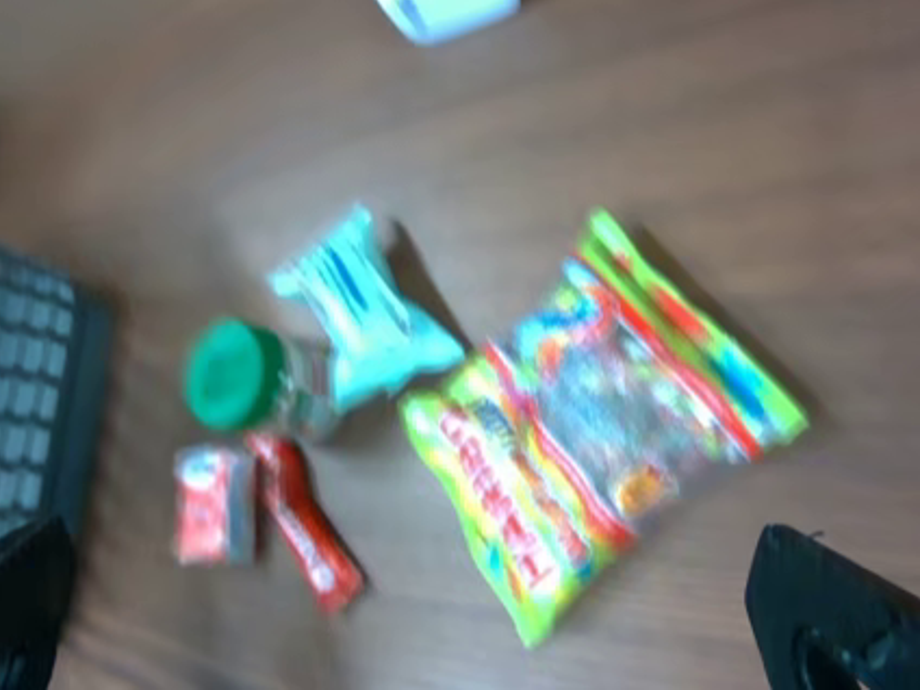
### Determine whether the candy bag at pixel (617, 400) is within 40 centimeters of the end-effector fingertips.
yes

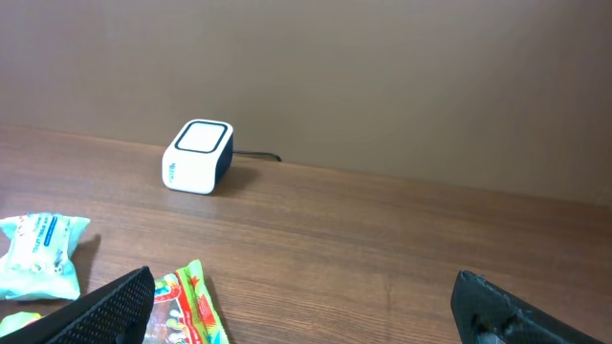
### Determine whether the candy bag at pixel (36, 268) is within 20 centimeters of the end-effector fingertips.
no

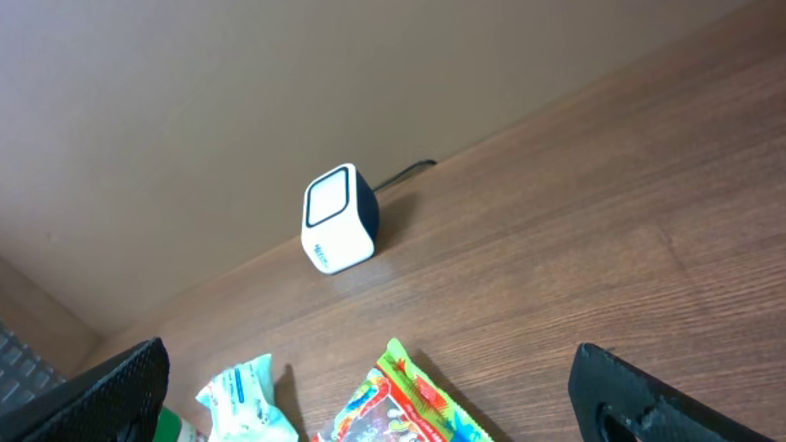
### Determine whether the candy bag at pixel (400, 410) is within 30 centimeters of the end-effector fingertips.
yes

